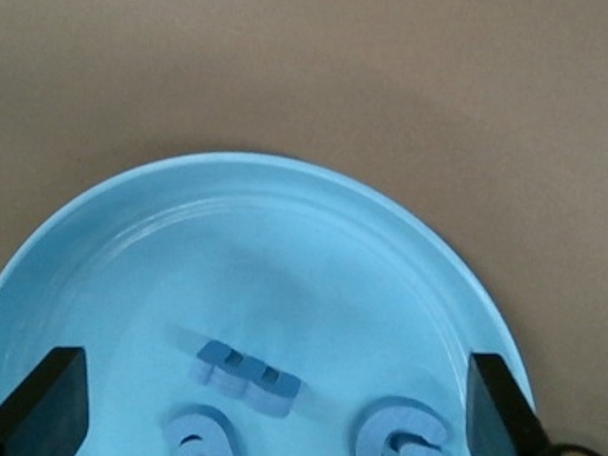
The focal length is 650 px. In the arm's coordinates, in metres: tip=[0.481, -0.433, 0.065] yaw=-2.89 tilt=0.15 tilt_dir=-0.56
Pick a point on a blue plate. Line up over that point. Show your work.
Blue plate: at (274, 258)
Where the gripper would land: (310, 317)
Gap right in the image ~ -0.012 m
Gap up in the image ~ 0.021 m
Image right, in the arm's axes = (cos(yaw), sin(yaw)) = (cos(-2.89), sin(-2.89)) = (-0.969, -0.249)
Image up, in the arm's axes = (-sin(yaw), cos(yaw)) = (0.249, -0.969)
Move = gap right * image right + gap up * image up = -0.012 * (-0.969, -0.249) + 0.021 * (0.249, -0.969) = (0.017, -0.017) m
Goal = tip + move = (0.481, -0.433) + (0.017, -0.017) = (0.498, -0.450) m
Distance to move = sqrt(0.017**2 + (-0.017)**2) = 0.024 m
Lined up to begin with (within 0.02 m)? 0.024 >= 0.02, so no
